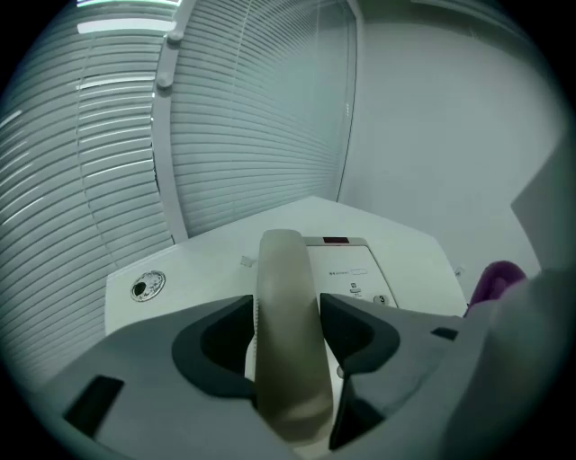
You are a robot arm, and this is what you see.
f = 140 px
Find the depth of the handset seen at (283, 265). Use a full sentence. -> The camera is separated from the handset seen at (283, 265) by 10.3cm.
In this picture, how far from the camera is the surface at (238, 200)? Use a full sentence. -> Relative to the camera, the surface at (238, 200) sits at a depth of 40.1cm.
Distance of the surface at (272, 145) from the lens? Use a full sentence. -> The surface at (272, 145) has a depth from the camera of 41.9cm.
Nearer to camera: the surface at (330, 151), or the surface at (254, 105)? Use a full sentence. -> Looking at the surface at (330, 151) and the surface at (254, 105), what sits nearer the lens is the surface at (254, 105).
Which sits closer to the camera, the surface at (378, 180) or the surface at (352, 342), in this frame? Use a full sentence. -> Comparing how far the surface at (378, 180) and the surface at (352, 342) are from the camera, the nearer is the surface at (352, 342).
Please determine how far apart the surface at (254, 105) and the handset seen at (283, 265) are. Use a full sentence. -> The vector from the surface at (254, 105) to the handset seen at (283, 265) has a length of 44.5cm.
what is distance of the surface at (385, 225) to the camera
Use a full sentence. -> The surface at (385, 225) has a depth from the camera of 49.6cm.
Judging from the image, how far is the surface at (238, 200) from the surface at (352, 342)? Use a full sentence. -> The straight-line distance between the surface at (238, 200) and the surface at (352, 342) is 42.4cm.
